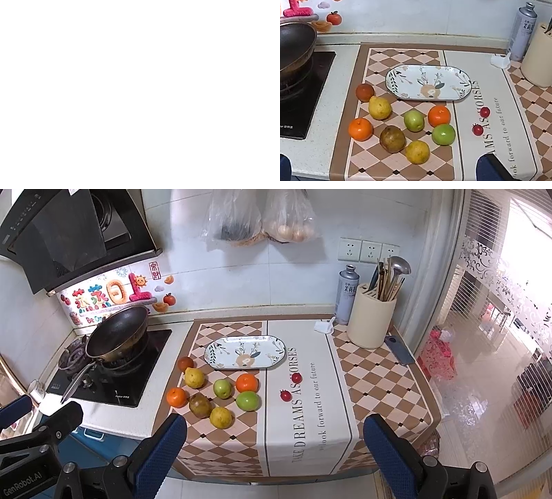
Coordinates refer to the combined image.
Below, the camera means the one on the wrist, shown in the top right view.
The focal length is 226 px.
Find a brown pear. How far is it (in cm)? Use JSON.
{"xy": [392, 139], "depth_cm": 52.4}
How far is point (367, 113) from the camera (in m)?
0.650
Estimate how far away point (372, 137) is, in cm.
59.0
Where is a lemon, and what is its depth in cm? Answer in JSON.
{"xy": [417, 152], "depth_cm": 50.6}
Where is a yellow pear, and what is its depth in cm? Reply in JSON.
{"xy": [380, 107], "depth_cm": 59.5}
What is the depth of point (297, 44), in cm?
75.0
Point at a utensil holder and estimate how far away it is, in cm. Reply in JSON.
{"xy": [545, 60], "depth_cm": 62.6}
